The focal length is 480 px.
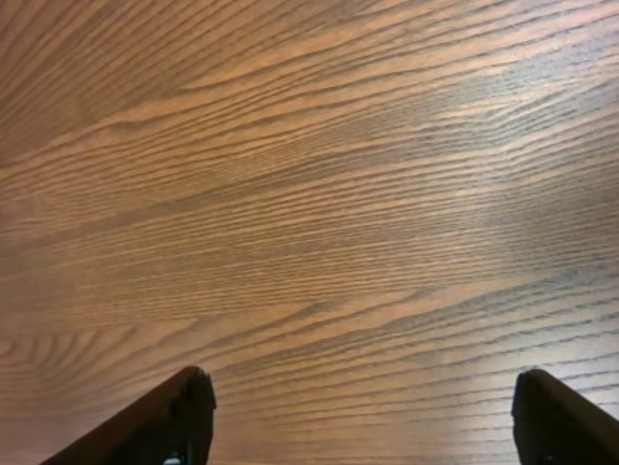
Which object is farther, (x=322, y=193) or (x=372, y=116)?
(x=322, y=193)

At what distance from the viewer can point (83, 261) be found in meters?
0.429

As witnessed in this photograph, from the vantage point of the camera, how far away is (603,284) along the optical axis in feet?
0.755

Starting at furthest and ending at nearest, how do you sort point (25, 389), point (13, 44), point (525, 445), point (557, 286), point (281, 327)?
point (25, 389), point (13, 44), point (281, 327), point (557, 286), point (525, 445)

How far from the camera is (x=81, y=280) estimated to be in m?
0.436

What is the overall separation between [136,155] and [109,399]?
229mm

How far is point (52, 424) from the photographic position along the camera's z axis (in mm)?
509

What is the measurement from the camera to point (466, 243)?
261 millimetres

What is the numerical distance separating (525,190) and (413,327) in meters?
0.106

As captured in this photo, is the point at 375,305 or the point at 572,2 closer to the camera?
the point at 572,2

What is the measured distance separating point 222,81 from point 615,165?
239mm

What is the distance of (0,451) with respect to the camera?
0.570m

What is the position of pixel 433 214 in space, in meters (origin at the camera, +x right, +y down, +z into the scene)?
(0.071, -0.011, 0.267)

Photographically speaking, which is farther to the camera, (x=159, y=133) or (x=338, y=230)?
(x=159, y=133)

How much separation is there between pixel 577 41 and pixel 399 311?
0.578 ft

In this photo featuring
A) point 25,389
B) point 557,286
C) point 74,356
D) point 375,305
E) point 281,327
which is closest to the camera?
point 557,286

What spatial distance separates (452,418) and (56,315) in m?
0.365

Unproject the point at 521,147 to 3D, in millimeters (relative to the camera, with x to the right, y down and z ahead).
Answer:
(110, -44, 236)

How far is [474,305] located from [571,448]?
0.679ft

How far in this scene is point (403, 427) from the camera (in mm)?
308

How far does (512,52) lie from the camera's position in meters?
0.228

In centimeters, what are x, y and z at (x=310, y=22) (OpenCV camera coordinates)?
(0.2, -12.4, 27.9)

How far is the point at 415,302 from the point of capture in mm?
284
